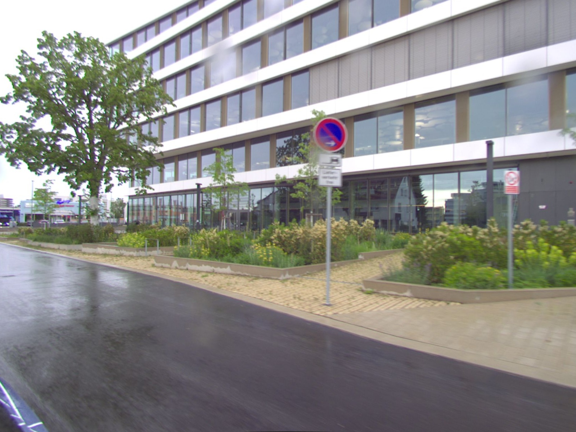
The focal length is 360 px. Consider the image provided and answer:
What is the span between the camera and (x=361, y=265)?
11.2 m

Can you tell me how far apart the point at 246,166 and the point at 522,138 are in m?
23.0

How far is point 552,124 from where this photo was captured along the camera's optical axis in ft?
62.0

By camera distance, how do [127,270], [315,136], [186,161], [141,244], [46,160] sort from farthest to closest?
[186,161] → [46,160] → [141,244] → [127,270] → [315,136]

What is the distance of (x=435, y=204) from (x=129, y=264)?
446 inches

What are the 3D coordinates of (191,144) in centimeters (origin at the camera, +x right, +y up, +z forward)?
(-1010, 728, 3773)

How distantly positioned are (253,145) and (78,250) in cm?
1929

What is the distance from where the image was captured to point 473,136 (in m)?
21.0

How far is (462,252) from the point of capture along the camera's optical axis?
25.2ft

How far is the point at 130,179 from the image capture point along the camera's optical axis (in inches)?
1044

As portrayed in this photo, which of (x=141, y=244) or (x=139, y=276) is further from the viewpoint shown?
(x=141, y=244)

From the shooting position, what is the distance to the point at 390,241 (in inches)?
688

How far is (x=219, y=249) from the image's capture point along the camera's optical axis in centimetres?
1277

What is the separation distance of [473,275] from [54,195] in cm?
4535

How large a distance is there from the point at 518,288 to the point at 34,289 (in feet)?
34.4

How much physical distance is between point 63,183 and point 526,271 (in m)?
23.2

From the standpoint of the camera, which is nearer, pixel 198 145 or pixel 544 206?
pixel 544 206

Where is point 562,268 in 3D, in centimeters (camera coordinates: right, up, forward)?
(611, -114, 795)

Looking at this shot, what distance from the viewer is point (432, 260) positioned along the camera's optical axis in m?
8.12

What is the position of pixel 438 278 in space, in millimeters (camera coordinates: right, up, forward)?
(3313, -1331, 7871)

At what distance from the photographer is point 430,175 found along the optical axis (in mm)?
24110

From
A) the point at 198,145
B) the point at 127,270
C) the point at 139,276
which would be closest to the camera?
the point at 139,276

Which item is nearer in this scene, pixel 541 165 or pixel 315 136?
pixel 315 136
